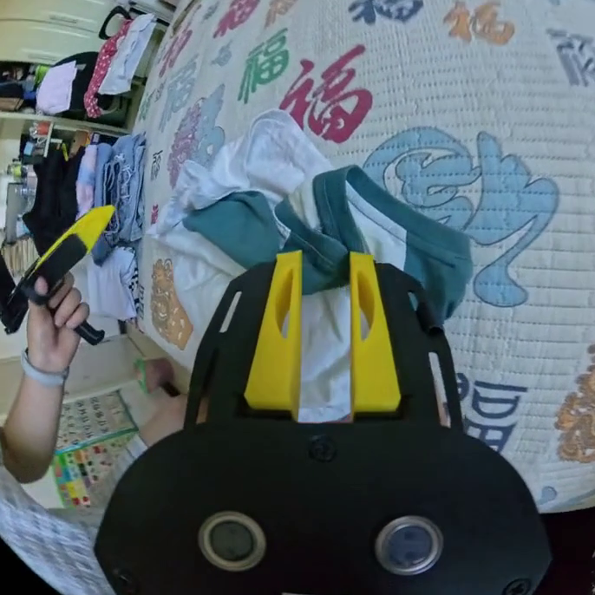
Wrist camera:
Camera distance of the white t-shirt at (x=256, y=167)? Use centimeters. -> 24.1
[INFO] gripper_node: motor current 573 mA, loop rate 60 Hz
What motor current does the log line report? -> 573 mA
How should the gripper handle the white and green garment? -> Pinch a fold of the cloth gently and lift it slowly so it doesn't snag or stretch.
Work out how far the white t-shirt at (x=256, y=167) is from pixel (x=470, y=154). Use centimeters. -> 21.0
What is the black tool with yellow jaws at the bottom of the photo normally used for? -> Gripping and picking things up
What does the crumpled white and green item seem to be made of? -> Soft fabric
